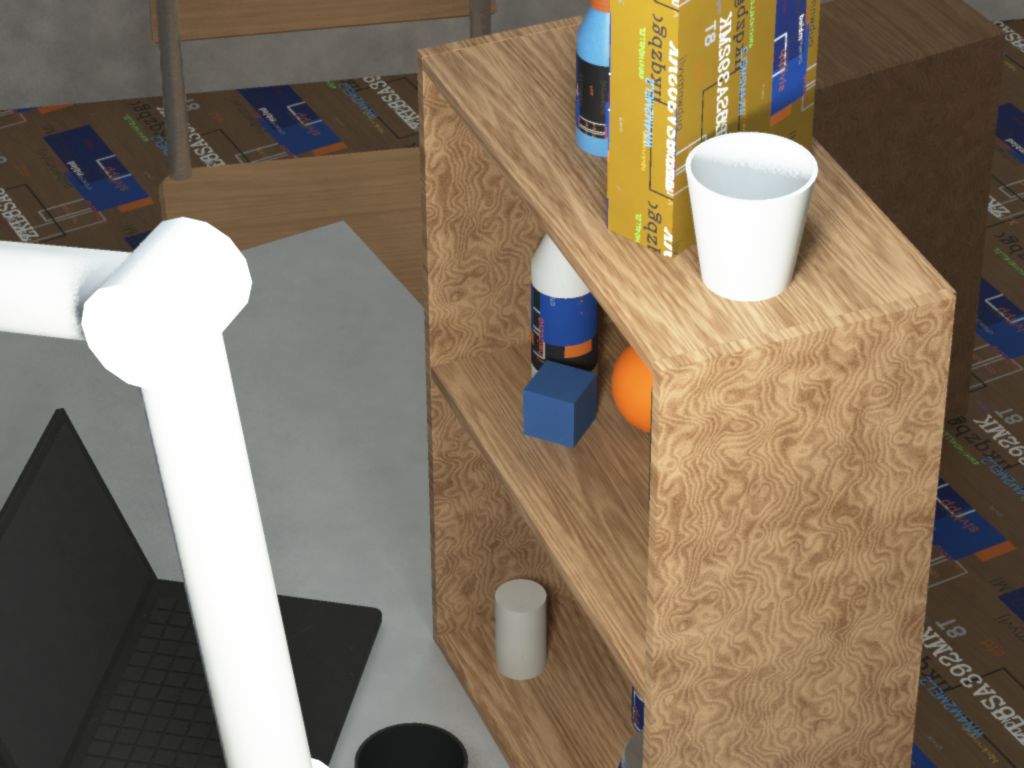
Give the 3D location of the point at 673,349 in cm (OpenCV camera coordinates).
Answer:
(10.6, -2.3, 203.9)

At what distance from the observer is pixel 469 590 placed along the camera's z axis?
267.4cm

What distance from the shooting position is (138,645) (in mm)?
2681

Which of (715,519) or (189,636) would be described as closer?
(715,519)

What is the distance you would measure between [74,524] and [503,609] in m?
0.38

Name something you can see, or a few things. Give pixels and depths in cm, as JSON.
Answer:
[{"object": "cup", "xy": [749, 211], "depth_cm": 202.6}, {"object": "cylinder", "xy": [520, 629], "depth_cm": 261.1}]

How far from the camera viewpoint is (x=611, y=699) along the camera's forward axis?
262.4 cm

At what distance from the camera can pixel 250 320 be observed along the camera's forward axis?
3.10m

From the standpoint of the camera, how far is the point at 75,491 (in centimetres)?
265.3

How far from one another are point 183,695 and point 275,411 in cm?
42.2

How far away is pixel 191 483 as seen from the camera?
203.1 cm

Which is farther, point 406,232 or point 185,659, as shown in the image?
point 406,232

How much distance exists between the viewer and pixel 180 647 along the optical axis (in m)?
2.68

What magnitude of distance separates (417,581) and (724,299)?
2.485 feet

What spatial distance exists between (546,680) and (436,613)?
11.4 centimetres

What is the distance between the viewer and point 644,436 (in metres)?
2.44

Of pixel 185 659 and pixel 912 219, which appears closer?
pixel 185 659

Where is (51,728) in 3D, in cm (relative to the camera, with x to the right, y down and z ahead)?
(-37.9, 28.4, 254.7)
